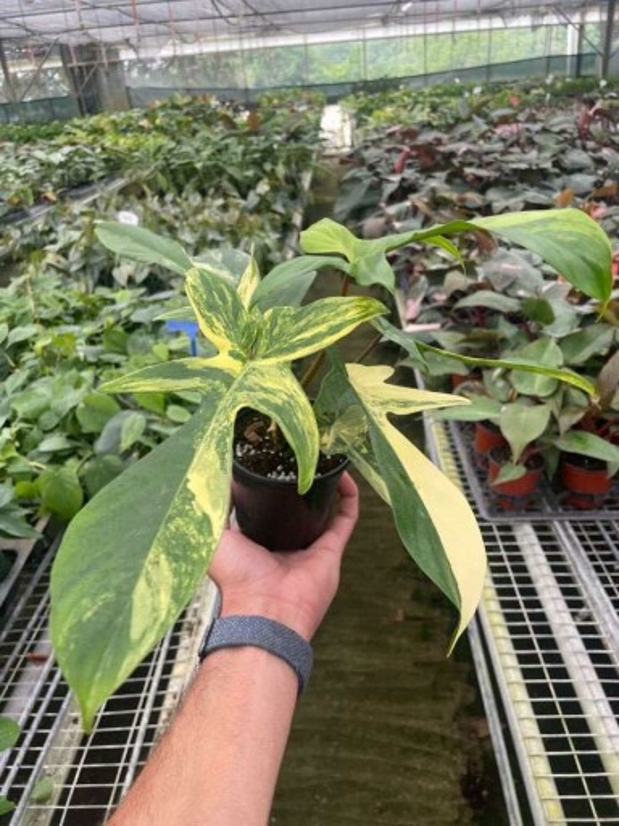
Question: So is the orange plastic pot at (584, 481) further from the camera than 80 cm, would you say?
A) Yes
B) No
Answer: A

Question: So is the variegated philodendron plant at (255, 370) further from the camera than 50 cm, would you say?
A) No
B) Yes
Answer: B

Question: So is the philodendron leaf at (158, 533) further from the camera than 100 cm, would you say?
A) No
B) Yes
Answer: A

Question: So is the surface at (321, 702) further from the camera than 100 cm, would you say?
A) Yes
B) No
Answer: A

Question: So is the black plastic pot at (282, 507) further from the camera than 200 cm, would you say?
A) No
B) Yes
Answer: A

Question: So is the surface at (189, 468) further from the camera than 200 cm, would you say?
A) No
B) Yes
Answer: A

